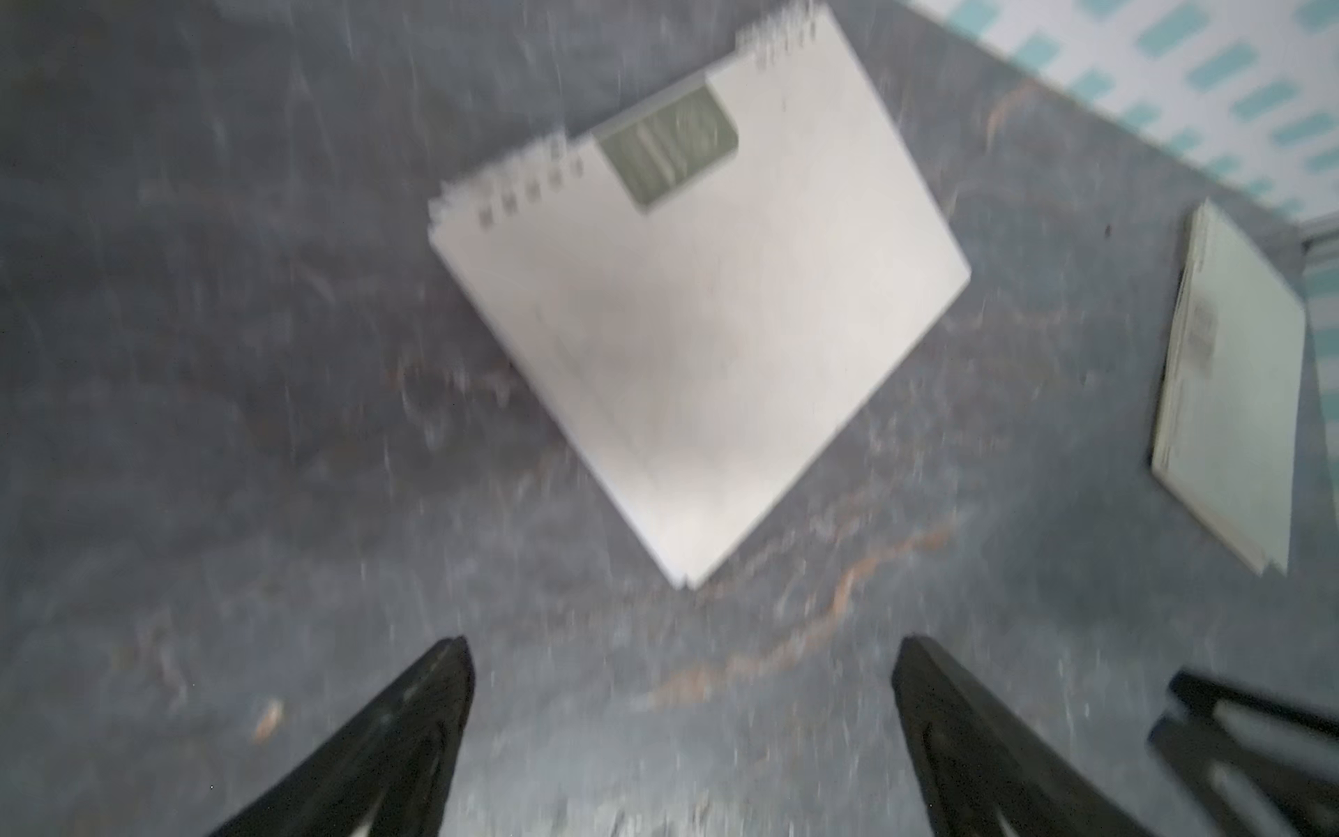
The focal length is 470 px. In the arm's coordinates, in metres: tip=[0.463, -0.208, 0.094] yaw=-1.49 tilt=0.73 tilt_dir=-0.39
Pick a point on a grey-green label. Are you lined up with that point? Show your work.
Grey-green label: at (657, 152)
Where the gripper would land, going straight down: (593, 595)
Gap right in the picture ≈ 0.022 m
Gap up in the picture ≈ 0.165 m
Picture right, in the arm's axes = (cos(yaw), sin(yaw)) = (cos(-1.49), sin(-1.49)) = (0.081, -0.997)
Picture up, in the arm's axes = (-sin(yaw), cos(yaw)) = (0.997, 0.081)
Move = gap right × picture right + gap up × picture up = 0.022 × (0.081, -0.997) + 0.165 × (0.997, 0.081) = (0.166, -0.009) m
Goal = tip + move = (0.463, -0.208) + (0.166, -0.009) = (0.629, -0.217) m
Length of the move = √(0.166² + (-0.009)²) = 0.166 m
Lined up (within 0.02 m)? 0.166 ≥ 0.02, so no
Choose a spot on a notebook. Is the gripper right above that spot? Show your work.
Notebook: at (708, 263)
Where the gripper would land, going straight down: (593, 595)
Gap right in the picture ≈ 0.044 m
Gap up in the picture ≈ 0.122 m
Picture right, in the arm's axes = (cos(yaw), sin(yaw)) = (cos(-1.49), sin(-1.49)) = (0.081, -0.997)
Picture up, in the arm's axes = (-sin(yaw), cos(yaw)) = (0.997, 0.081)
Move = gap right × picture right + gap up × picture up = 0.044 × (0.081, -0.997) + 0.122 × (0.997, 0.081) = (0.125, -0.034) m
Goal = tip + move = (0.463, -0.208) + (0.125, -0.034) = (0.588, -0.242) m
Length of the move = √(0.125² + (-0.034)²) = 0.130 m
Lined up (within 0.02 m)? 0.130 ≥ 0.02, so no
